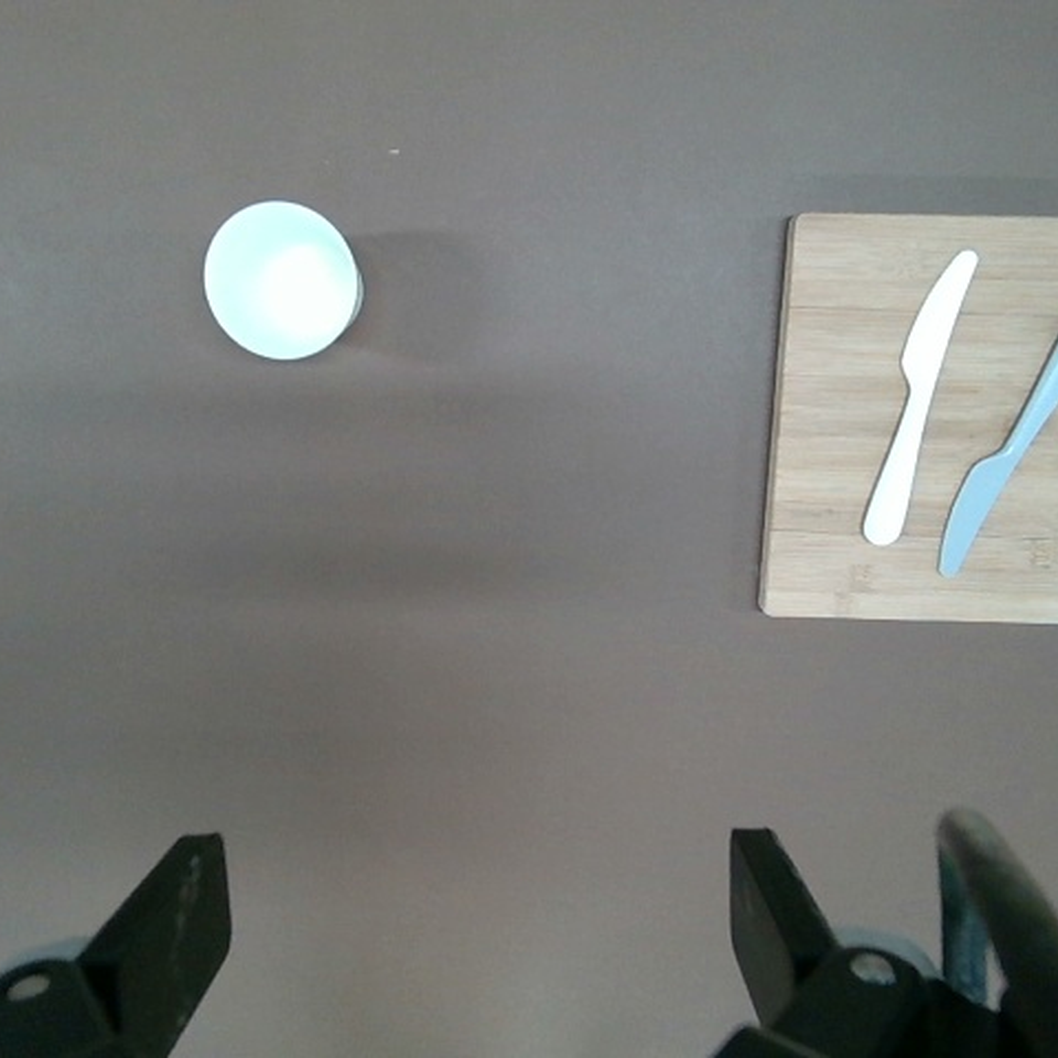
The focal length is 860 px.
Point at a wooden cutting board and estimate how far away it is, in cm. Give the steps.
Pixel: (836, 444)
Opposite edges: (995, 620), (1004, 219)
Apparent span = √((1004 - 995)² + (620 - 219)²) = 401 px
Physical span ≈ 23.8 cm
Distance from the camera = focal length × physical span / apparent span = 860 × 23.8 / 401 = 51.0 cm
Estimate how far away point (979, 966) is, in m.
0.111
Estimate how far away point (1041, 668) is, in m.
0.547
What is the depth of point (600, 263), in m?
0.498
